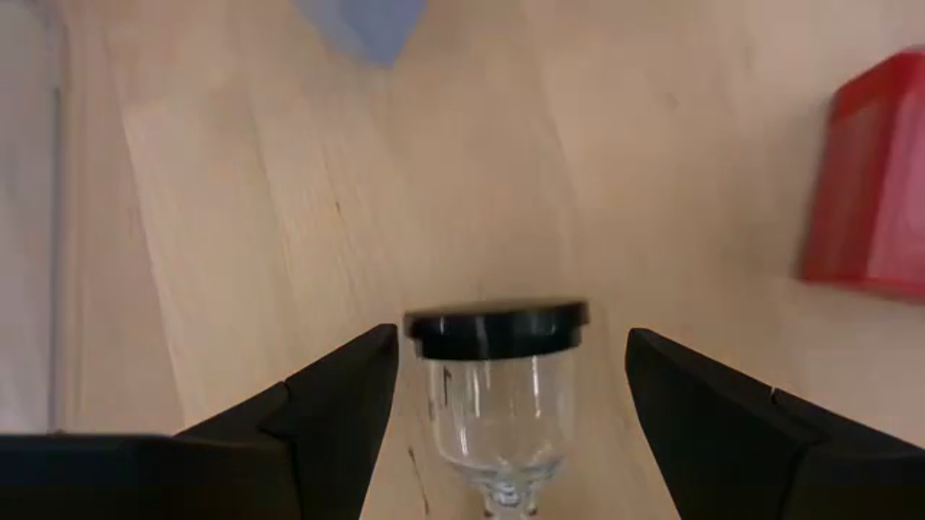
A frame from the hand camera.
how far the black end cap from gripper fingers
1.4 cm.
